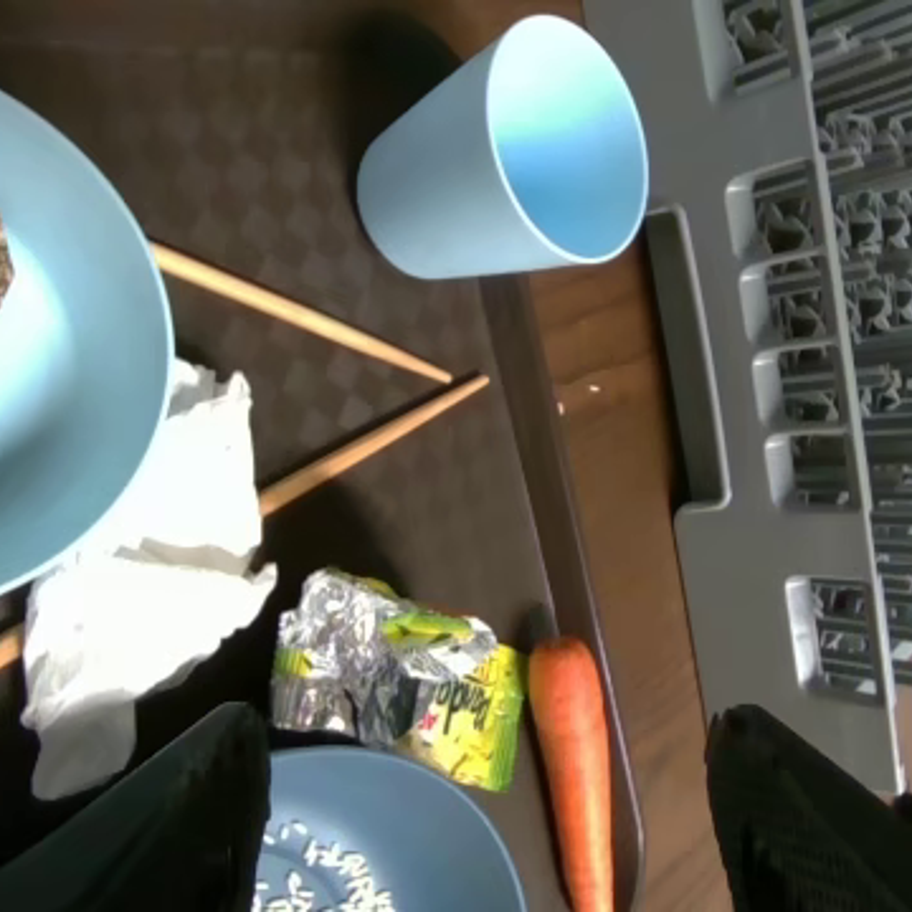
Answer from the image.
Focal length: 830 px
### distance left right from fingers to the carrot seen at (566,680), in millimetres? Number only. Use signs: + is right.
+29

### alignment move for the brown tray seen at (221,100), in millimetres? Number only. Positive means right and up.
[-90, +59]

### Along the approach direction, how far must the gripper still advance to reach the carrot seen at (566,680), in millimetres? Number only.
192

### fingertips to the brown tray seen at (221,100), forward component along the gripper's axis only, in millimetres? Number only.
222

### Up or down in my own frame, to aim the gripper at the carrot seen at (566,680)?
down

